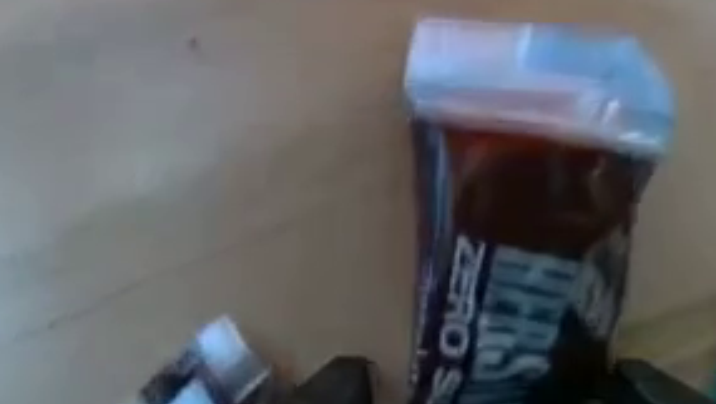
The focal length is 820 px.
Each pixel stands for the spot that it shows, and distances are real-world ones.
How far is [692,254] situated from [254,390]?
2.38 inches

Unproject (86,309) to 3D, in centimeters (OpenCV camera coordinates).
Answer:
(-3.6, 1.5, 11.2)

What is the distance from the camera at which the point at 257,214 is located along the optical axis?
107 mm

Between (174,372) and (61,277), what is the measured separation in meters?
0.020

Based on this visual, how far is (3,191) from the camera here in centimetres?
10.9

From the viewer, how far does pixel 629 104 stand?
0.288ft

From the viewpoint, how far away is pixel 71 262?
0.363ft

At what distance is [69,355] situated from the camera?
0.371 ft

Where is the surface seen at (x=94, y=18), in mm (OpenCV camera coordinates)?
(-32, -22, 103)

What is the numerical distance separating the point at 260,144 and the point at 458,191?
2.8 cm

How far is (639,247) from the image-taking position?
105 millimetres

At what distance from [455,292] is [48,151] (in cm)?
5.5

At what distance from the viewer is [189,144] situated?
0.106 metres

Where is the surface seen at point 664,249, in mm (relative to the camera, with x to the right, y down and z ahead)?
(40, 6, 104)

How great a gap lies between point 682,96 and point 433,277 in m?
0.039

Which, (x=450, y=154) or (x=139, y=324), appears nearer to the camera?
(x=450, y=154)

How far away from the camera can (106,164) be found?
4.23 inches

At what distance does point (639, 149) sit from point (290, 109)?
0.043 meters

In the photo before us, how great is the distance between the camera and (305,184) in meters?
0.106
